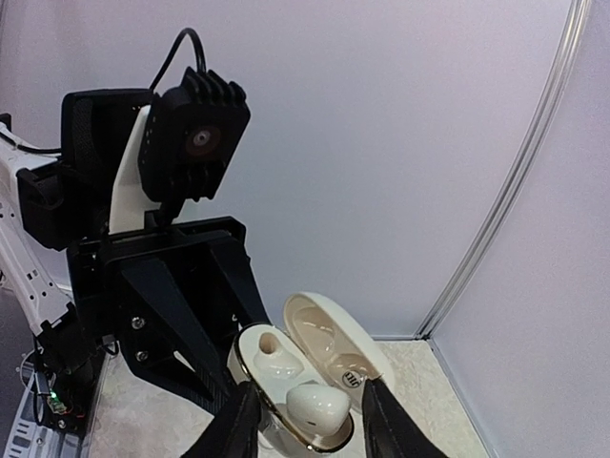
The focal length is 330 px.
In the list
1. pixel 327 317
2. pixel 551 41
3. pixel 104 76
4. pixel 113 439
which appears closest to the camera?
pixel 327 317

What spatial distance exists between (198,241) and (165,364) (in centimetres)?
6.2

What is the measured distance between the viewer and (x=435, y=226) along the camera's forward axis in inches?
25.52

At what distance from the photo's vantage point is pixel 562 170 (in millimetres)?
495

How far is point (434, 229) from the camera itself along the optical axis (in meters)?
0.652

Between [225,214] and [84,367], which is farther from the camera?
[225,214]

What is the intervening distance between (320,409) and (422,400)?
24.86 inches

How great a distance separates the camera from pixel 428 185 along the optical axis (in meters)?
0.594

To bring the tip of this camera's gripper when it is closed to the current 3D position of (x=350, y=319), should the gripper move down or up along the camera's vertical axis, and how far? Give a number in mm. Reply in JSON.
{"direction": "up", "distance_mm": 22}

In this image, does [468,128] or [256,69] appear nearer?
[256,69]

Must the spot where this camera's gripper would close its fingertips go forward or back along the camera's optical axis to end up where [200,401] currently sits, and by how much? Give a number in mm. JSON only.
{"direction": "forward", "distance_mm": 23}

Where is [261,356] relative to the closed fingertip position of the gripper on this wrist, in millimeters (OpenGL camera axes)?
(-16, 10, -9)

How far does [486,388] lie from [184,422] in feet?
1.987

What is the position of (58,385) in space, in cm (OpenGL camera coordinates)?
(-34.3, -21.9, -32.2)

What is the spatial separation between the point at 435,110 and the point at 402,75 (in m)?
0.090

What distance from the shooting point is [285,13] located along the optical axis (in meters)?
0.401

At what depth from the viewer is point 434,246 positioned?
2.217 feet

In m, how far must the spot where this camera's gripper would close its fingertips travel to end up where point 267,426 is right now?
0.019

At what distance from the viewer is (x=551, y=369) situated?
0.443m

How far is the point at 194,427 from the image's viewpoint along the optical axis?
410mm

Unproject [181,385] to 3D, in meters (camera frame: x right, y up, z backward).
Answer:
(-0.054, -0.068, -0.122)

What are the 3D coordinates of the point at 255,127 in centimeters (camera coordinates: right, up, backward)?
(-7.8, 15.5, -48.2)

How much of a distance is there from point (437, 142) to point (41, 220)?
1.937 feet

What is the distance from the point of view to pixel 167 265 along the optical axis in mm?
141

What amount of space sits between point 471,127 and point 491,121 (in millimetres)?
53

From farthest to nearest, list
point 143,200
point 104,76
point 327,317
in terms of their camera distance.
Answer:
point 104,76
point 143,200
point 327,317

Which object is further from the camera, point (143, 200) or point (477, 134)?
point (477, 134)
